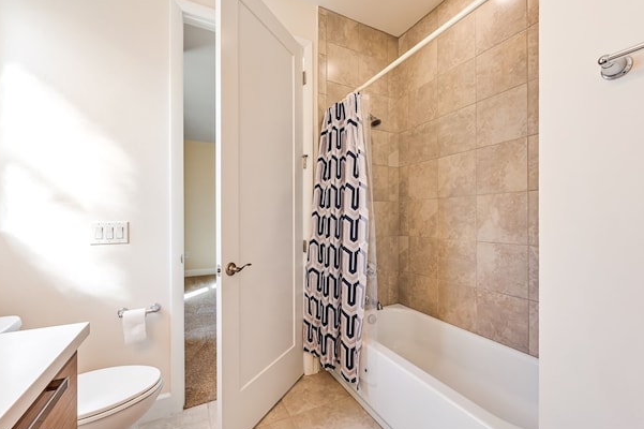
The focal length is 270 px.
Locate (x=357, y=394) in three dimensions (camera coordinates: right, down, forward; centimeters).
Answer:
(21, 109, 165)

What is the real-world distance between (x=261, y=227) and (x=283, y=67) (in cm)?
99

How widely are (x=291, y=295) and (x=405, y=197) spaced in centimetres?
117

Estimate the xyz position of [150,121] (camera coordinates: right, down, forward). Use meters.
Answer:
(-0.96, -0.52, 1.52)

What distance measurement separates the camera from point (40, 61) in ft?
4.34

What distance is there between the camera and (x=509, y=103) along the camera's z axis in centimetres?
151

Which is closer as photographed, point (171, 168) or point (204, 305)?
point (171, 168)

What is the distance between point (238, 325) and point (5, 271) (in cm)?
111

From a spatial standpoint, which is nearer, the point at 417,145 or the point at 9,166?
the point at 9,166

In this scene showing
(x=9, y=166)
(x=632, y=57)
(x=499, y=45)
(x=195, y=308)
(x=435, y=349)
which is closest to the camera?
(x=632, y=57)

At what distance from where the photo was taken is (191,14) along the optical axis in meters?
1.59

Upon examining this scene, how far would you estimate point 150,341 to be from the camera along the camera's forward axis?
60.0 inches

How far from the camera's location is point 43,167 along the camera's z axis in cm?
132

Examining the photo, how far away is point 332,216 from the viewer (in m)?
1.69

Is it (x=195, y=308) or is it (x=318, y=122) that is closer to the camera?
(x=318, y=122)

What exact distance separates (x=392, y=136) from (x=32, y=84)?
85.9 inches

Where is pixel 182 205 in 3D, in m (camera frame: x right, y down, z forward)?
(-0.82, -0.05, 1.60)

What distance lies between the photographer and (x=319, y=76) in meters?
1.96

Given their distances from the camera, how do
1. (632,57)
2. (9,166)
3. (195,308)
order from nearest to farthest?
(632,57), (9,166), (195,308)

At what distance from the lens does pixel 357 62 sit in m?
2.13

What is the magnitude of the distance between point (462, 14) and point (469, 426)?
1655 mm

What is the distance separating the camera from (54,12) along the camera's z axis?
135cm

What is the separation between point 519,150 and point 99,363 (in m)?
2.50
